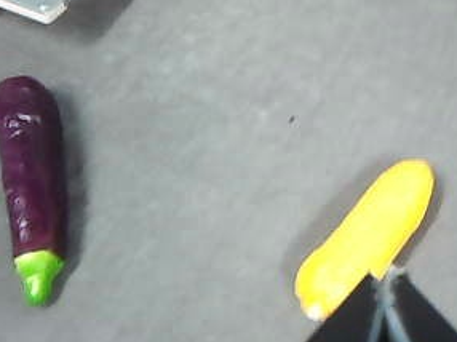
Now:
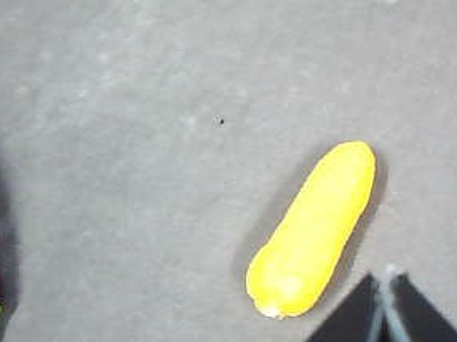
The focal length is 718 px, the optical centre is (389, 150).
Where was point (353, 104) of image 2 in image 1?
[420, 123]
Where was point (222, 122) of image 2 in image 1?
[292, 120]
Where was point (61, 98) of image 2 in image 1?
[145, 71]
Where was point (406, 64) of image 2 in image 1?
out of view
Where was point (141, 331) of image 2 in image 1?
[189, 308]
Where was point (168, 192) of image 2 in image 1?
[232, 179]
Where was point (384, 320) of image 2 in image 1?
on the gripper
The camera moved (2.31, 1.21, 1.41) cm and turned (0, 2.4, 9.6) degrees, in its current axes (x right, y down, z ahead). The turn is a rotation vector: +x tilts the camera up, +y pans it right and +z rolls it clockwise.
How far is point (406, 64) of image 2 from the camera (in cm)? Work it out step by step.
Same point in image 1: out of view, so can't triangulate
Depth by eye ≈ 56.5 cm
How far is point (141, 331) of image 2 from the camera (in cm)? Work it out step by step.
Same point in image 1: (189, 308)
Lens distortion: small
Without the rotation = (189, 308) rotated by (0, -2.4, -9.6) degrees = (186, 344)
Parallax in x = 186 - 141 = 45 px
Pixels from centre = 186 - 389 = -203 px
Depth = (focal length · move right - pixels from centre · move ahead) / parallax = (718 · 2.31 - (-203) · 1.41) / 45 = (1658.58 - (-286.23)) / 45 = 1944.81 / 45 = 43.2 cm
